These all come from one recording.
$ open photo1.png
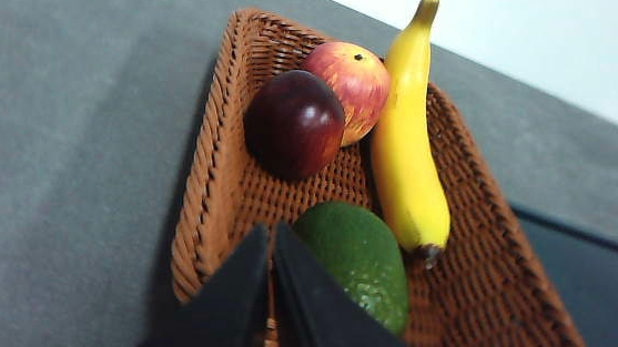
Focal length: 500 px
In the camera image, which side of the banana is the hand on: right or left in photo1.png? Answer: left
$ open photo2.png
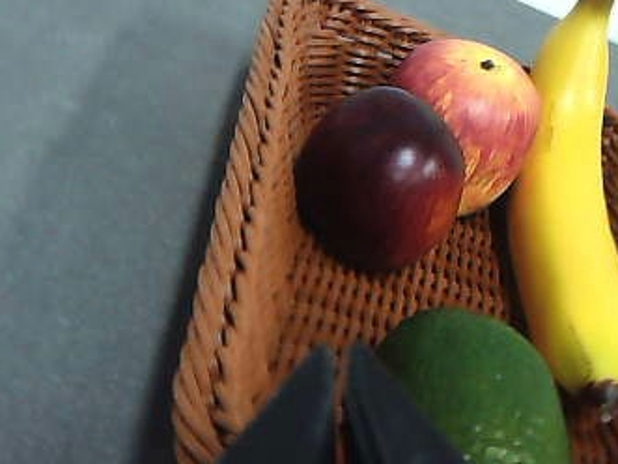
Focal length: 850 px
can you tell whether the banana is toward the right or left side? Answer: right
